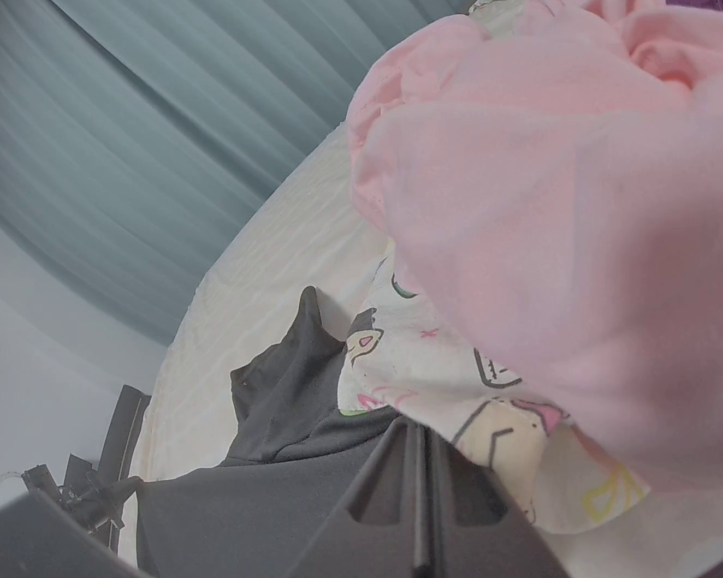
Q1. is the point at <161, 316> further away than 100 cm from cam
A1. yes

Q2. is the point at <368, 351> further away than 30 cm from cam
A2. no

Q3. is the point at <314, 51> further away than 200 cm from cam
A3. no

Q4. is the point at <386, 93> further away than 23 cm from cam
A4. no

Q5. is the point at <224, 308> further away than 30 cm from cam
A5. yes

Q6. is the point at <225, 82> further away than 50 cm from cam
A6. yes

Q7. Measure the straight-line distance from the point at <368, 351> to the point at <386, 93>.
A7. about 13.5 cm

